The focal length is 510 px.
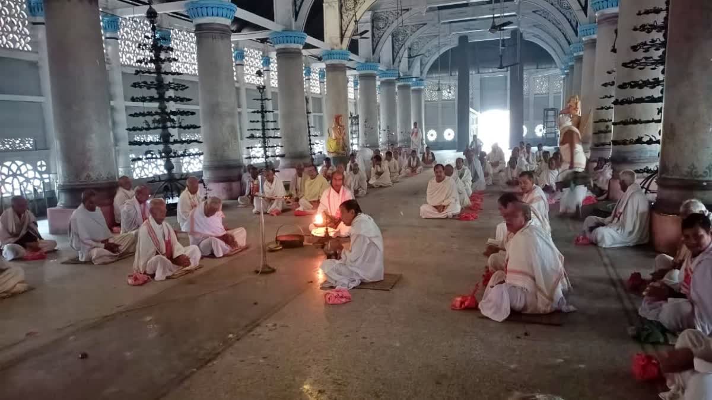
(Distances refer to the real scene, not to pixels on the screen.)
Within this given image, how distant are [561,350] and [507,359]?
0.45 metres

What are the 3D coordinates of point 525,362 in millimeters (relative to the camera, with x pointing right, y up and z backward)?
(1209, -1164, -3607)

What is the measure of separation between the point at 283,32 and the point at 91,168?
779 centimetres

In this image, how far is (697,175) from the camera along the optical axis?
6.13 meters

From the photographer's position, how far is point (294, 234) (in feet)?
25.1

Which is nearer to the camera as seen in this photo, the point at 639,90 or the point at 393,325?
the point at 393,325

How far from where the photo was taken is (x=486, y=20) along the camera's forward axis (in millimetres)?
27438

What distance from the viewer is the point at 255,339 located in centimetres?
421

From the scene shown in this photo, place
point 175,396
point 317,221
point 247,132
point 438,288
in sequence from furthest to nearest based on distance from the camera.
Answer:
point 247,132 > point 317,221 > point 438,288 > point 175,396

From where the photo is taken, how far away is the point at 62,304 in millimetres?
5289

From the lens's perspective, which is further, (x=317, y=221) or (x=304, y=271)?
(x=317, y=221)

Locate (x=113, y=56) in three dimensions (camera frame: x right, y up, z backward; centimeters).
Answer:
(-668, 395, -1390)

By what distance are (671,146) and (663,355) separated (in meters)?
4.21

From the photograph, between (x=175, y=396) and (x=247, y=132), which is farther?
(x=247, y=132)

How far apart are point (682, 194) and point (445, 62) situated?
96.1ft

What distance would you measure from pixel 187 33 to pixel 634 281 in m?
17.0

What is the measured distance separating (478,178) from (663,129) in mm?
7327

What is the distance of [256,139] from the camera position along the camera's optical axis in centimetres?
2112

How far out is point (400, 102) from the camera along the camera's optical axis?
2748 centimetres

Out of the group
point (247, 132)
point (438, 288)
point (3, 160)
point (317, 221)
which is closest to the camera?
point (438, 288)

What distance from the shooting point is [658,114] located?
25.5ft

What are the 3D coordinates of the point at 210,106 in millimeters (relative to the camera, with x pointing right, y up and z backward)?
(-3455, 2224, -11992)

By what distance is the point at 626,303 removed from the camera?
4738 millimetres
